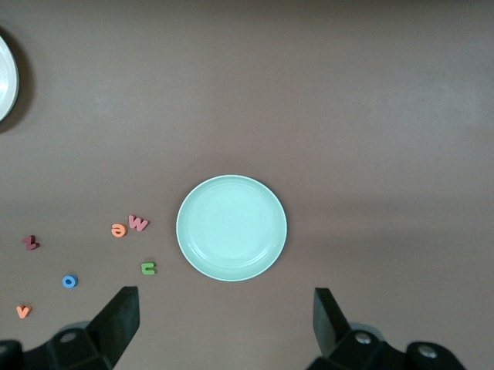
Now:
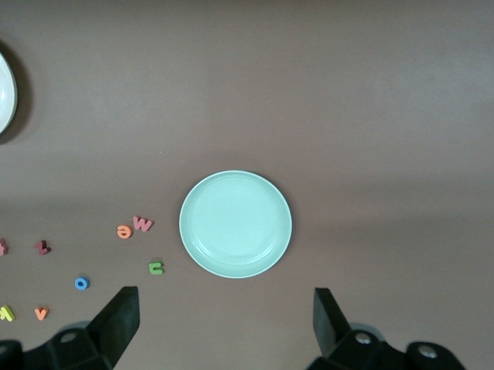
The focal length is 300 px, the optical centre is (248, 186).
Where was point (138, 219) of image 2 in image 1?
[134, 218]
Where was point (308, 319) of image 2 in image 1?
[296, 324]
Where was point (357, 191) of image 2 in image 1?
[350, 201]
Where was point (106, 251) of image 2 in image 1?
[98, 249]
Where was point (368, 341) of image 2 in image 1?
on the gripper
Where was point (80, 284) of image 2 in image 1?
[68, 281]
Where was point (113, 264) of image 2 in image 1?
[104, 263]
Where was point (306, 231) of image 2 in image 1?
[300, 238]
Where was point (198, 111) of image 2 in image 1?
[202, 115]
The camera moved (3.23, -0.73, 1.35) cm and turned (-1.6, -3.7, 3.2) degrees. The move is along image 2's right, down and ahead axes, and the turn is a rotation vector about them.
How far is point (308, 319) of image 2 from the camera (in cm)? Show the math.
Same point in image 1: (296, 324)
Lens distortion: small
With the camera's turn undone = (296, 324) rotated by (1.6, 3.7, -3.2) degrees = (323, 312)
Shift in x = 323 − 308 = 15 px
Pixels from centre = 323 − 248 = 75 px
Depth = (focal length × move right − pixels from centre × move ahead) / shift = (300 × 3.23 − 75 × 1.35) / 15 = (969 − 101.25) / 15 = 867.75 / 15 = 57.9 cm
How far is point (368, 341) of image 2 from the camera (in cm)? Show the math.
Same point in image 1: it moves with the camera, so can't triangulate
Depth by eye ≈ 10.1 cm
